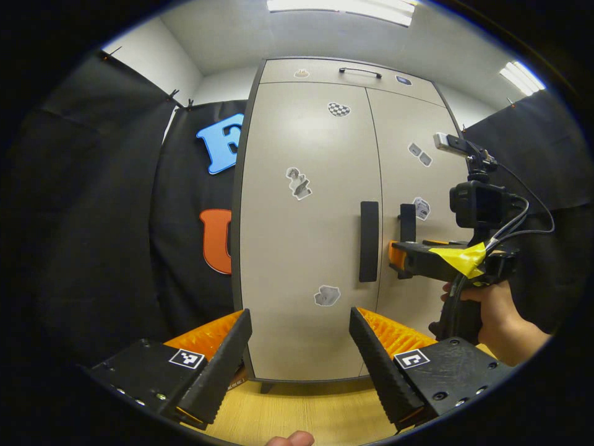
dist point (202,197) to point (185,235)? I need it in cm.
I'd say 18.3 cm.

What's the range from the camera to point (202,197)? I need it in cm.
Roughly 73.0 cm from the viewpoint.

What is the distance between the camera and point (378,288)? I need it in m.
0.313 m from the camera.

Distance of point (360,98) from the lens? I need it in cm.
Somewhere near 33.7 cm.

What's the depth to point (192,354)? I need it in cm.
It's 6.6 cm away.

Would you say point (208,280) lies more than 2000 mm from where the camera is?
No.

